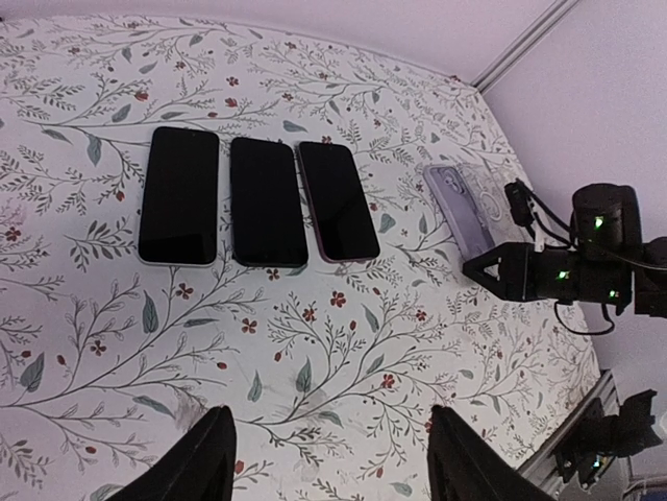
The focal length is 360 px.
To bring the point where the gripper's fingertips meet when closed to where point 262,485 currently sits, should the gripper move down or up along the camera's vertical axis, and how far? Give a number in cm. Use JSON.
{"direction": "down", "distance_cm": 14.0}

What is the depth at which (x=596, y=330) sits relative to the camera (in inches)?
22.65

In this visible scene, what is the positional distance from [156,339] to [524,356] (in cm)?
46.4

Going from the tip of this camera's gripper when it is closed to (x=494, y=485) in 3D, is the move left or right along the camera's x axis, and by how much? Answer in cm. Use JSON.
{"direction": "right", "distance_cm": 3.2}

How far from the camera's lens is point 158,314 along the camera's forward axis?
0.855ft

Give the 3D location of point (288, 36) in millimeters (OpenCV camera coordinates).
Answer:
(-67, -331, 493)

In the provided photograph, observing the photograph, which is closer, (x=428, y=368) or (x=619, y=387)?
(x=428, y=368)

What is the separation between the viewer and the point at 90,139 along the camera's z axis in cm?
28.5

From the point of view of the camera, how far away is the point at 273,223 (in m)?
0.336

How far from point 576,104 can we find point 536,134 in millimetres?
122

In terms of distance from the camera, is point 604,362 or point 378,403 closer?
point 378,403

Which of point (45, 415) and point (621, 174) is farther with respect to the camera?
point (621, 174)

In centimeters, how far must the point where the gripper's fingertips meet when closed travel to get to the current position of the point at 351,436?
23.1

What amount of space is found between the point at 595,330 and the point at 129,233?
80.3 cm

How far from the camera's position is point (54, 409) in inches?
7.48

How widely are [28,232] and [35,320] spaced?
0.256ft

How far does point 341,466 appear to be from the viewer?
274 mm

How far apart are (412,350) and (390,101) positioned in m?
0.384

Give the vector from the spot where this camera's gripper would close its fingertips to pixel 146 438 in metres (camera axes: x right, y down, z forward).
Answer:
(-0.139, 0.093, 0.122)

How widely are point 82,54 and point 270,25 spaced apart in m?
0.296

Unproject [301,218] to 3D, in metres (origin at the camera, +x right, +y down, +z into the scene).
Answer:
(-0.029, -0.027, 0.353)

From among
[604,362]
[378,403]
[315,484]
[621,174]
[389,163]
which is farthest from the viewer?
[604,362]

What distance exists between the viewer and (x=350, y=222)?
380mm

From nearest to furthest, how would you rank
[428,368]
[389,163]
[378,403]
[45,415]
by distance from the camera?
[45,415]
[378,403]
[428,368]
[389,163]

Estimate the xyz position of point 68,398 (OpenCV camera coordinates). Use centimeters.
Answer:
(-19.6, 11.3, 19.9)

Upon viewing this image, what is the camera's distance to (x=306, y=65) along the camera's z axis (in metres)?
0.478

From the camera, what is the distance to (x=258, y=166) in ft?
1.169
